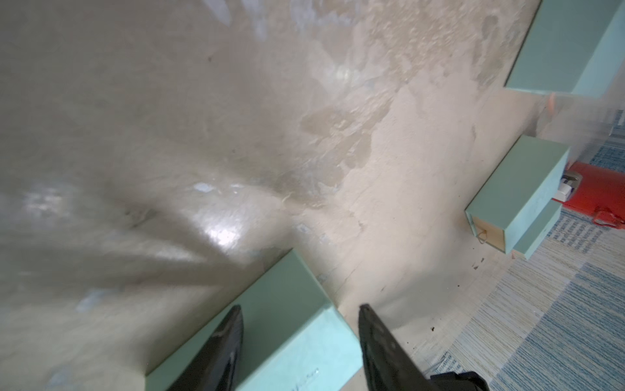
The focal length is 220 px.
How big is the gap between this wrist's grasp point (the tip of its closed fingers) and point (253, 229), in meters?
0.040

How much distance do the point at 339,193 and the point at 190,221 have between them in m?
0.071

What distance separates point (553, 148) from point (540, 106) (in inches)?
1.56

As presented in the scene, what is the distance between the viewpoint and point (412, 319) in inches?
11.34

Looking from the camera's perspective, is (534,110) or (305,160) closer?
(305,160)

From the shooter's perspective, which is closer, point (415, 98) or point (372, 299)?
point (415, 98)

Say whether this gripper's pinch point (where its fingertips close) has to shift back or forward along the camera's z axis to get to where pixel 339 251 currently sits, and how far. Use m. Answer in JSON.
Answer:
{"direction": "forward", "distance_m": 0.043}

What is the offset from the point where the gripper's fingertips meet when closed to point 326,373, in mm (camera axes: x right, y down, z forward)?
(11, 27, 3)

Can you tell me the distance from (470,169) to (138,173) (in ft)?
0.745

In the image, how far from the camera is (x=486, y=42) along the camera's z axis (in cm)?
12.7

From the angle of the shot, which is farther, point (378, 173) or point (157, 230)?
point (378, 173)

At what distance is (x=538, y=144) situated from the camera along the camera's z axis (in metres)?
0.203

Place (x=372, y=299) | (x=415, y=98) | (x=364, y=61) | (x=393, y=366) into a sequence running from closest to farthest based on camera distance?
1. (x=393, y=366)
2. (x=364, y=61)
3. (x=415, y=98)
4. (x=372, y=299)

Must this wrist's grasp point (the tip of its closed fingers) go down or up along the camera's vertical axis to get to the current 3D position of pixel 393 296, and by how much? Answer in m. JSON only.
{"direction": "down", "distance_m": 0.049}

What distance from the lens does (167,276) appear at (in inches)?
3.42

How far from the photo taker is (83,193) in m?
0.063

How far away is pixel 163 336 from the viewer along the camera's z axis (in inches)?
3.86

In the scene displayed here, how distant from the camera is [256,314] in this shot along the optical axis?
0.322 ft

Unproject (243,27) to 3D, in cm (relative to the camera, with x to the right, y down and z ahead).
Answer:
(-1.8, -4.6, 6.6)

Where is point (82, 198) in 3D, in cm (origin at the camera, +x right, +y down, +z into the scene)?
(-6.4, 0.2, 6.3)

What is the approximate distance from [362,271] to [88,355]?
151 millimetres

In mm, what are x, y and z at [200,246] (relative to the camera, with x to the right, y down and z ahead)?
(-41, 22, 89)

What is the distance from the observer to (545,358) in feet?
1.754

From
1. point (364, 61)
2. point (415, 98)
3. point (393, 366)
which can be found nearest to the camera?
point (393, 366)

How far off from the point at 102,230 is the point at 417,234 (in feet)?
0.653

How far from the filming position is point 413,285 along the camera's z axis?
0.765 feet

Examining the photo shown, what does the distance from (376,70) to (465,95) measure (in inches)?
3.26
